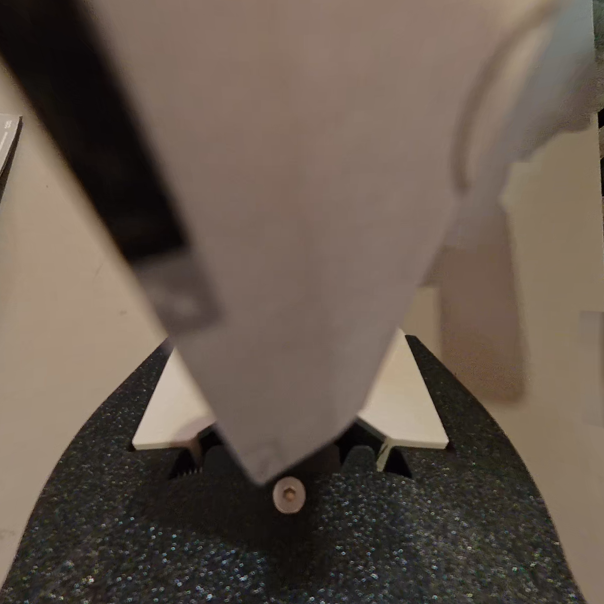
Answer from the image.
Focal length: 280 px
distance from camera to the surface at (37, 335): 5.1 inches
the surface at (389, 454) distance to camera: 2.5 inches
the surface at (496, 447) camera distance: 2.5 inches
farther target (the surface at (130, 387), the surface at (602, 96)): the surface at (602, 96)
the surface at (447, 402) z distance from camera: 2.8 inches
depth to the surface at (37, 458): 4.6 inches
